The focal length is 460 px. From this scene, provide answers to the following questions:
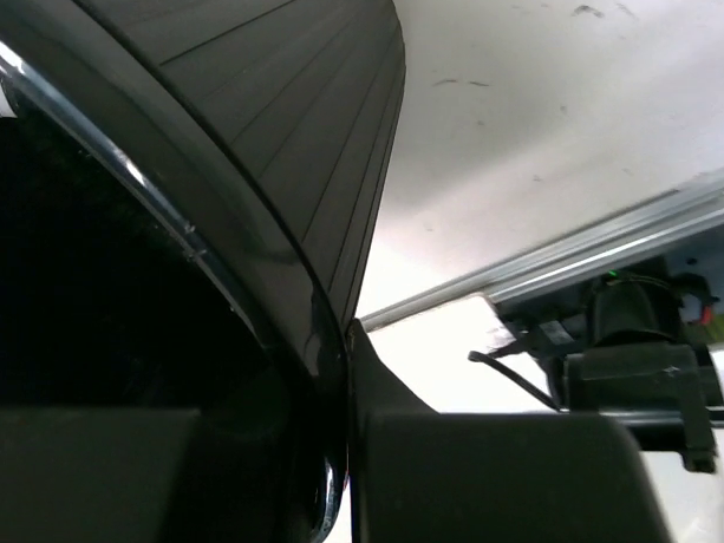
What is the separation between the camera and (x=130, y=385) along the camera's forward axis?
0.236 m

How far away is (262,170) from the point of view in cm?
8.4

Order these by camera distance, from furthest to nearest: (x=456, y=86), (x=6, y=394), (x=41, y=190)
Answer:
1. (x=456, y=86)
2. (x=41, y=190)
3. (x=6, y=394)

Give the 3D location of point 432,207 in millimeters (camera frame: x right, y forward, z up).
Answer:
(56, 366, 51)

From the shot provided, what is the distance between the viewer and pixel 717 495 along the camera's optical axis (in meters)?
0.220

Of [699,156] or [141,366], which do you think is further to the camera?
[699,156]

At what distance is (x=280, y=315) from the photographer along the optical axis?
7.7cm

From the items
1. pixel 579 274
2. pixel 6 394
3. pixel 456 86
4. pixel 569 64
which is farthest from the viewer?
pixel 579 274

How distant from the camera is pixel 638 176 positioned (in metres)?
0.300

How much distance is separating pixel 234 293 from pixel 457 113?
0.276 metres

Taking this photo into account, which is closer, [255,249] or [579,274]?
[255,249]

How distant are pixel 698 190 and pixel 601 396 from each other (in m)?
0.151

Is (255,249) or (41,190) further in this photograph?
(41,190)

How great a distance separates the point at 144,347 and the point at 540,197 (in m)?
0.276

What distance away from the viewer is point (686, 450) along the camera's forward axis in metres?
0.229

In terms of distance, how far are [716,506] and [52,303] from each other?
347 mm

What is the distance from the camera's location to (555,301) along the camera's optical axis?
387 millimetres

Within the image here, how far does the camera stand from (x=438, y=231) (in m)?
0.380

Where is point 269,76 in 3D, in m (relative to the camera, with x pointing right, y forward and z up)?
(-0.020, 0.099, 0.042)

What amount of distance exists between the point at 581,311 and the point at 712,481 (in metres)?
0.179

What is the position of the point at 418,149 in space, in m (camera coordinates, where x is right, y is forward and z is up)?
(0.041, 0.337, 0.089)

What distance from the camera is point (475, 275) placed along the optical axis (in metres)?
0.399
